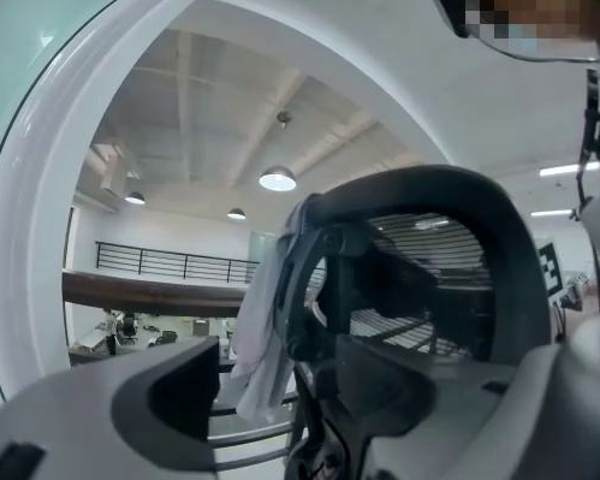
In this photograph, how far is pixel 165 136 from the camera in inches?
119.82

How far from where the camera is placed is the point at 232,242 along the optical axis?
6.24m

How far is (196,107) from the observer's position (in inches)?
101.21

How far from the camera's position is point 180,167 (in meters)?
4.32

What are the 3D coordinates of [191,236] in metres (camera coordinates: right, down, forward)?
(-3.594, -0.147, 5.441)

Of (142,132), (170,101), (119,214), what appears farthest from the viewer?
(119,214)

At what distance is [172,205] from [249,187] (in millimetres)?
2655

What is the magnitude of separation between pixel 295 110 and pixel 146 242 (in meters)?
5.58

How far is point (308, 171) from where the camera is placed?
5.18 meters

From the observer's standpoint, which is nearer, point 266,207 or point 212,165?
point 212,165

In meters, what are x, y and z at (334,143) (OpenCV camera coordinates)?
(0.769, -2.075, 3.672)

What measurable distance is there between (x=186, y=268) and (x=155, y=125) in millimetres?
4248

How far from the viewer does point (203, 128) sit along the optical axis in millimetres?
3130

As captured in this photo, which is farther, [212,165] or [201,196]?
[201,196]

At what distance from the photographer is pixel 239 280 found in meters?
6.20

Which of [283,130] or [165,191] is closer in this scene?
[283,130]

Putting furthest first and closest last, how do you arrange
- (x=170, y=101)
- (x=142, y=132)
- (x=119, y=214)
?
(x=119, y=214)
(x=142, y=132)
(x=170, y=101)

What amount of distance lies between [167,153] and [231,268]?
4.15 meters

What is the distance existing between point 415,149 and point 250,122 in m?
3.02

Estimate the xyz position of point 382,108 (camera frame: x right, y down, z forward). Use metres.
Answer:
(0.576, -0.894, 1.049)

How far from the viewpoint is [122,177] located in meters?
2.31

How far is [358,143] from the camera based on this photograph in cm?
381.0

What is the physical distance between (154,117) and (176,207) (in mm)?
3209
